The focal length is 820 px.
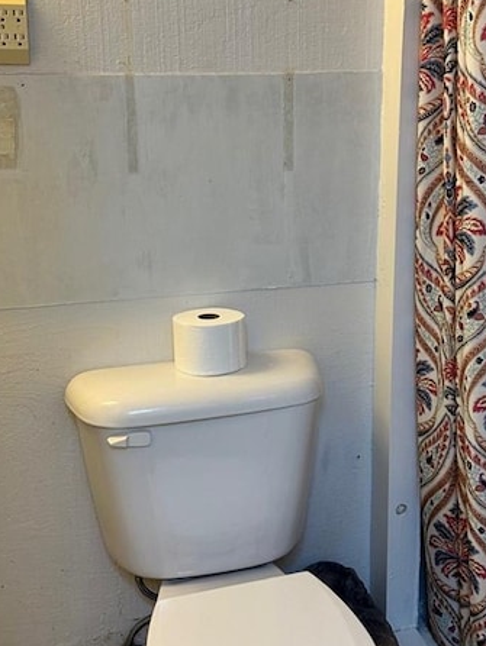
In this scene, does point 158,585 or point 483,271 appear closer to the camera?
point 483,271

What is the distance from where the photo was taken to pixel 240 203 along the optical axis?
5.07 feet

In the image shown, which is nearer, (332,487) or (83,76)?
(83,76)

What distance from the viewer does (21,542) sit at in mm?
1627

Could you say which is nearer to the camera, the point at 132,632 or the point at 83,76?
the point at 83,76

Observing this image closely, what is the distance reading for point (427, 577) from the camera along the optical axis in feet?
5.83

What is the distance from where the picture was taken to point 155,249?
1534 mm

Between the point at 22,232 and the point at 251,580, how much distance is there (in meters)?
0.76

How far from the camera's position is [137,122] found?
1458 mm

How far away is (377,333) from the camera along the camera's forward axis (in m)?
1.68

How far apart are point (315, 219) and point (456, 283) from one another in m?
0.32

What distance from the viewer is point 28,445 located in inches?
62.1

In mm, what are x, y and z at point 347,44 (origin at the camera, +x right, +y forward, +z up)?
(198, 1514, 531)

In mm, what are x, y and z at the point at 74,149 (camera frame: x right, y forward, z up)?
(-298, 1446, 309)

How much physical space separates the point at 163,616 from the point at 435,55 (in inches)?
42.2

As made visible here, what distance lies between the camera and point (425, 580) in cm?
179

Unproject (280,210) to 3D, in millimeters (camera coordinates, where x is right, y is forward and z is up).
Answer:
(73, 1571, 219)

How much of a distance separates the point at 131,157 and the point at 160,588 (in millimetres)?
801

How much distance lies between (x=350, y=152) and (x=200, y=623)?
0.88m

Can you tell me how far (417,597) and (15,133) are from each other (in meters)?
1.26

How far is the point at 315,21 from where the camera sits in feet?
4.89
